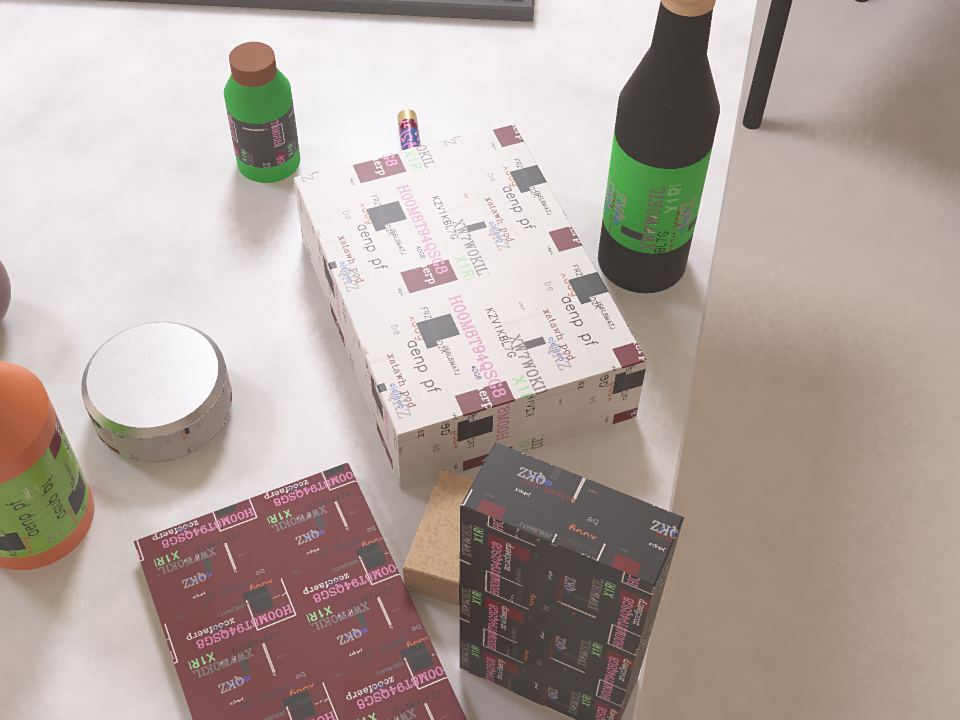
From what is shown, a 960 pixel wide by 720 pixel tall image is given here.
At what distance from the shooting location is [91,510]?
2.417 ft

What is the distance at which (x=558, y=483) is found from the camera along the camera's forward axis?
55.6 centimetres

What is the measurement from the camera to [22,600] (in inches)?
27.90

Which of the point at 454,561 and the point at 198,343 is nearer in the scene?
the point at 454,561

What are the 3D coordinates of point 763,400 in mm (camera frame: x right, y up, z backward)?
(366, -52, -1649)

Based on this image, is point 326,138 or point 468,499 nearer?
point 468,499

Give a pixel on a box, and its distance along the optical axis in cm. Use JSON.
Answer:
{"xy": [438, 542], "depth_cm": 70.3}

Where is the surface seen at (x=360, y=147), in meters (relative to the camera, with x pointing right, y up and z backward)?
(-0.086, 0.154, -0.924)

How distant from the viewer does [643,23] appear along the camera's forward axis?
101.2 centimetres

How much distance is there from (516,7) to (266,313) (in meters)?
0.341

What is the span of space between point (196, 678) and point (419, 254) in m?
0.282

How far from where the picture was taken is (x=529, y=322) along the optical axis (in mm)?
755

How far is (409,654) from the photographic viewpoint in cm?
68.0

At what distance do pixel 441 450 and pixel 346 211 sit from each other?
6.83 inches

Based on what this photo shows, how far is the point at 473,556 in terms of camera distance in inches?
22.81

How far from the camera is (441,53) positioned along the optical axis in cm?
98.7

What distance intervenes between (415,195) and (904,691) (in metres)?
0.921

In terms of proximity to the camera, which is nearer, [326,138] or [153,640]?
[153,640]
